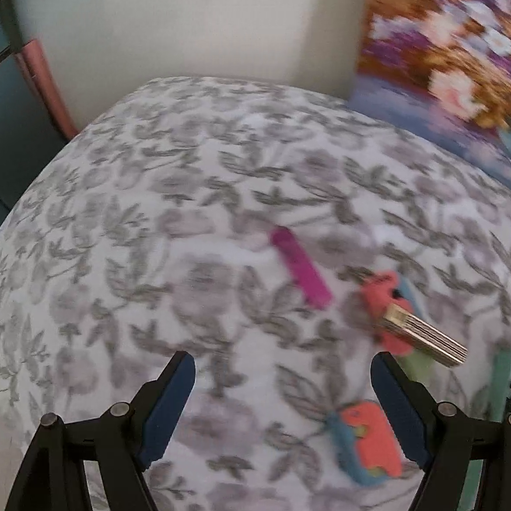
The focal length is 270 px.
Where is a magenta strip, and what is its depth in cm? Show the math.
Pixel: (299, 268)
Edge pixels: (277, 226), (325, 308)
Apparent size = √((325 - 277)² + (308 - 226)²) = 95 px
True size ≈ 8.7 cm
Depth = focal length · true size / apparent size = 270 · 8.7 / 95 = 24.7 cm
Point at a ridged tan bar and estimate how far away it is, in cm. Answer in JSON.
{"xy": [424, 333], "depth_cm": 17.7}
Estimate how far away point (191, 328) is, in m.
0.223
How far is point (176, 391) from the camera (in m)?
0.089
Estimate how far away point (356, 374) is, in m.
0.204
